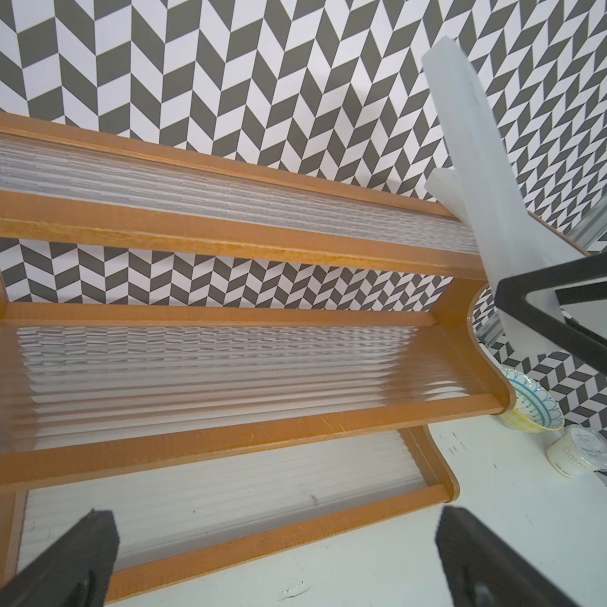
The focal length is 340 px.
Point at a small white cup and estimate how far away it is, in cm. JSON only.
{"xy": [580, 453], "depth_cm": 52.9}
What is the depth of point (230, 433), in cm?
25.1
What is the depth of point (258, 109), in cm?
32.6
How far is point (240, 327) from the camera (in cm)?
33.8
